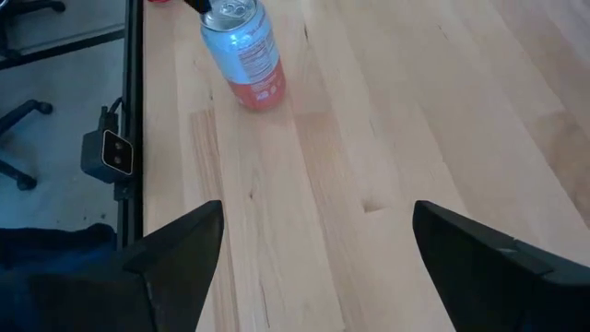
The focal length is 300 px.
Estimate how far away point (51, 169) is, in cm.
134.6
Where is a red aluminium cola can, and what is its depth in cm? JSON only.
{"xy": [236, 29], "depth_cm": 25.7}
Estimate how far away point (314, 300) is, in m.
0.28
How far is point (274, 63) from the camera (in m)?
0.31
